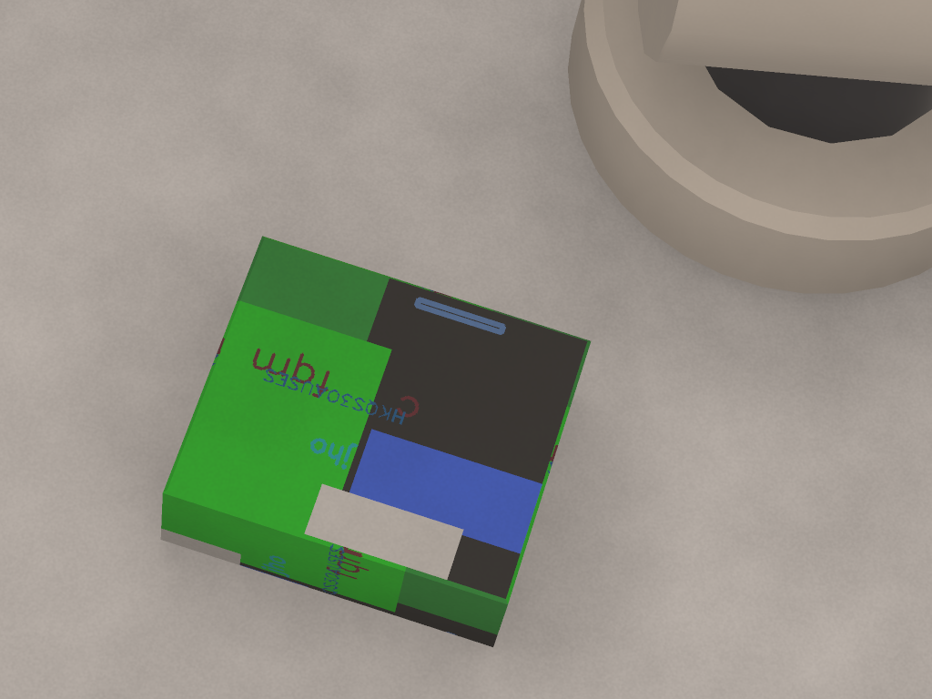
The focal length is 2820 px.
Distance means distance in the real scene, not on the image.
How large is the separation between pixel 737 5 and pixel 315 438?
133mm

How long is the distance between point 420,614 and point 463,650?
0.013 meters

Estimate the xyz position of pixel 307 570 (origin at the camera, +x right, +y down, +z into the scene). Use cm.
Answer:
(-3.6, 5.0, 63.3)

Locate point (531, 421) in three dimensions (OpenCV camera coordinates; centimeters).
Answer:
(1.5, 1.6, 63.6)

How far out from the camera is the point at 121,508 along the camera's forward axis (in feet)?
2.120

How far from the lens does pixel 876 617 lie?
25.80 inches

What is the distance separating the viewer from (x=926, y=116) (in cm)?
67.7

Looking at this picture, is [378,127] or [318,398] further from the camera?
[378,127]

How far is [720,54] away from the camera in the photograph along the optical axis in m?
0.623

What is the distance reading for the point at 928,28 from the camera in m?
0.610

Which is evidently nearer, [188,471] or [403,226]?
[188,471]

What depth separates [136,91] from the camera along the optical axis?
69.6 cm

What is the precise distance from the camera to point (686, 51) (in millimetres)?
623

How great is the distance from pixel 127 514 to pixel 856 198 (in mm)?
186

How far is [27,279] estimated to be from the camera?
67.0 cm

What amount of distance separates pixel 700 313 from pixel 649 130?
49 mm

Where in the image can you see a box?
[373, 440]
